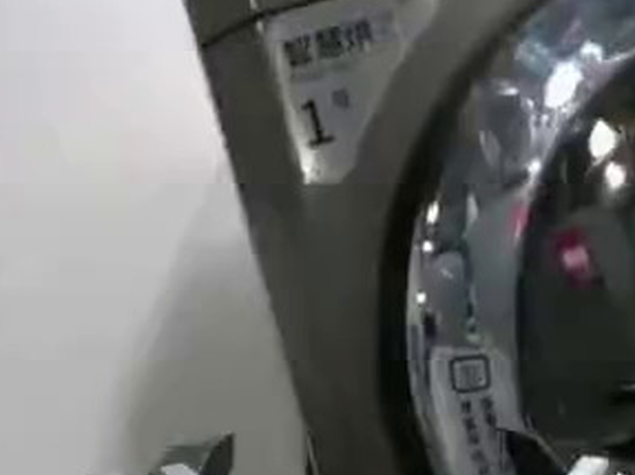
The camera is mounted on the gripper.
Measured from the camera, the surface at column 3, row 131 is 123.4 centimeters away.
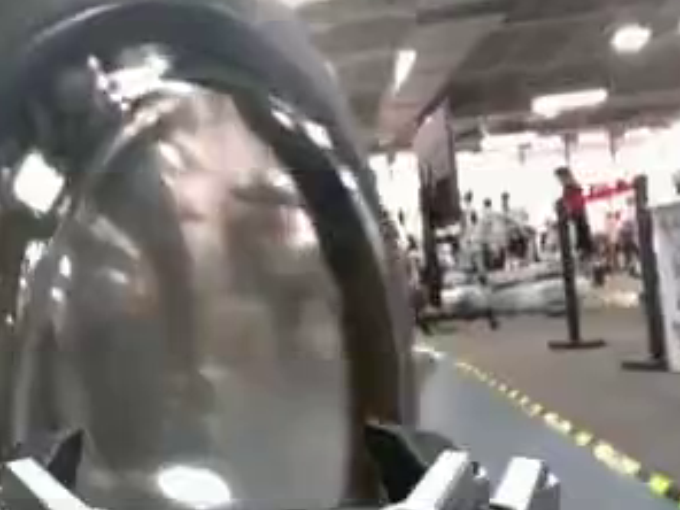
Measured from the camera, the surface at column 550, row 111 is 906.0 centimeters away.
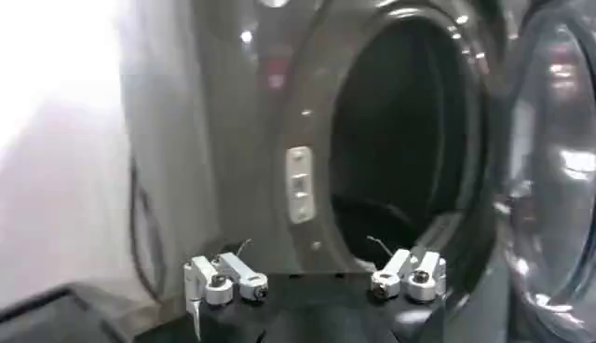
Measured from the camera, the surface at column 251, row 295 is 13.9 centimeters away.
